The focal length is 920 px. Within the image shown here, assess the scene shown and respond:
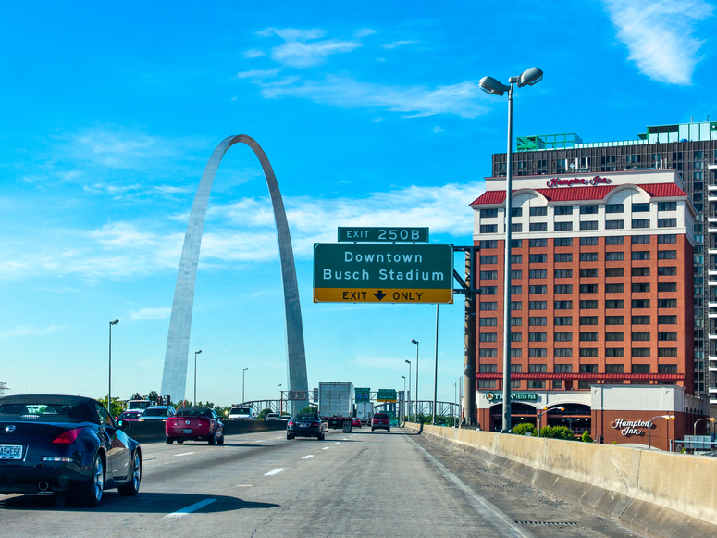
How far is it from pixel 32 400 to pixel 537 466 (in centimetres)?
970

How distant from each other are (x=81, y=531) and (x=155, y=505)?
8.61ft

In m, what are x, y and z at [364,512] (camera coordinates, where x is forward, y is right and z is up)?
(12.03, 0.07, -3.16)

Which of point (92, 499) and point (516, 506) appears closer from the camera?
point (92, 499)

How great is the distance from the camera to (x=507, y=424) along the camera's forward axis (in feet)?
86.8

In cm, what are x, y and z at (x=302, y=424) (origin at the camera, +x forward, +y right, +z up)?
(4595, -276, -773)

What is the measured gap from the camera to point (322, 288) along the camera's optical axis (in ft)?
123

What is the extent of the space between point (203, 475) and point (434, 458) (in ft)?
40.2

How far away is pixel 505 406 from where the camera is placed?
27009 millimetres

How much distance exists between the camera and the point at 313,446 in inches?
1384

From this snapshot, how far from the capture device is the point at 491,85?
28.8 metres

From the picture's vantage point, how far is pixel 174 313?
222 feet

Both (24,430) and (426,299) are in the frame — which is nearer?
(24,430)

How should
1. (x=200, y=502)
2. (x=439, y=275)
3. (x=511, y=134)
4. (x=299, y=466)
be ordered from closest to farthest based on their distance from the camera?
1. (x=200, y=502)
2. (x=299, y=466)
3. (x=511, y=134)
4. (x=439, y=275)

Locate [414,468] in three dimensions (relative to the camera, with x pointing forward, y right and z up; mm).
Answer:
(22820, 1363, -4892)

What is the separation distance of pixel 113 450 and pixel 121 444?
1.21ft

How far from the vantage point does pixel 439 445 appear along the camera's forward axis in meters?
43.0

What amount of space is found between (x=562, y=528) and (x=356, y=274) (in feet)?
87.5

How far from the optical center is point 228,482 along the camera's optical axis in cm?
1606

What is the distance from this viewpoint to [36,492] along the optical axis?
35.4 ft

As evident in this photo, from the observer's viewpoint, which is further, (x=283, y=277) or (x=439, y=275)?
(x=283, y=277)

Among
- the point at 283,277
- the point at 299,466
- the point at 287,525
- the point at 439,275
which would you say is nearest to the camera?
the point at 287,525

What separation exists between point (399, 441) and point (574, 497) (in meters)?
36.5
